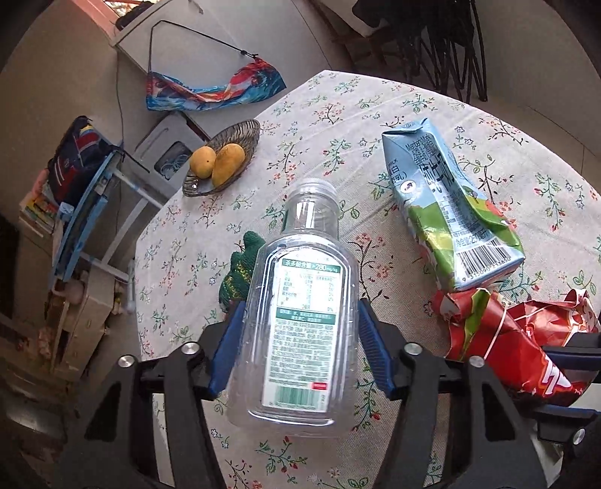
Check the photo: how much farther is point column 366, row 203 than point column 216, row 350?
4.4 inches, approximately.
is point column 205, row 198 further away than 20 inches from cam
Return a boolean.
False
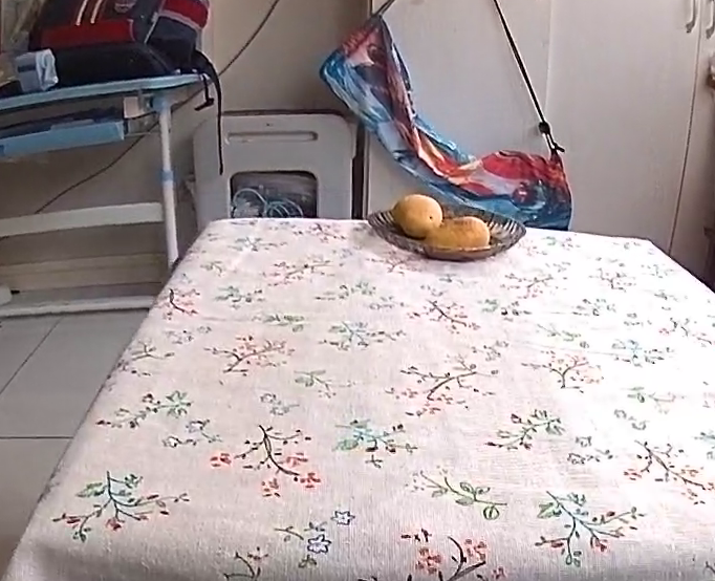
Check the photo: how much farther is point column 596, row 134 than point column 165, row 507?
47.0 inches, approximately.
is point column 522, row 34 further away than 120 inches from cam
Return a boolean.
False
